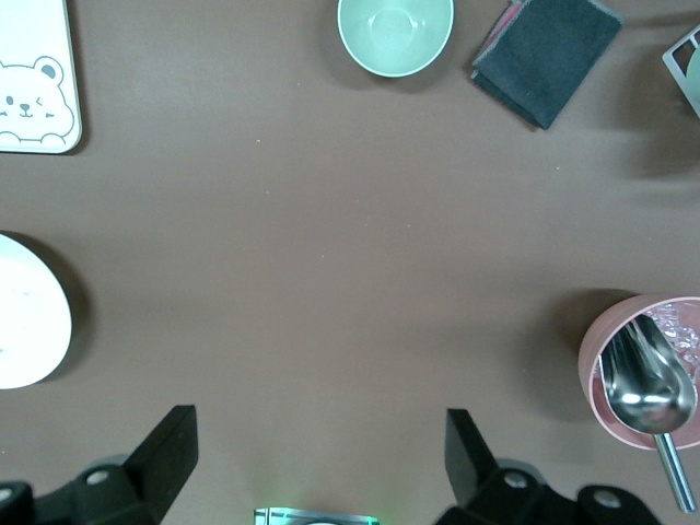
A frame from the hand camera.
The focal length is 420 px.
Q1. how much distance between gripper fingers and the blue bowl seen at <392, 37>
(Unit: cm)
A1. Roughly 44 centimeters.

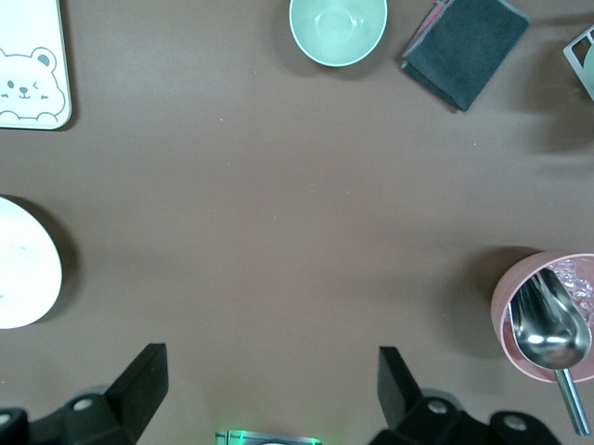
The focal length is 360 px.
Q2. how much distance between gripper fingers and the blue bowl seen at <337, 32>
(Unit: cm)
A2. Roughly 45 centimeters.

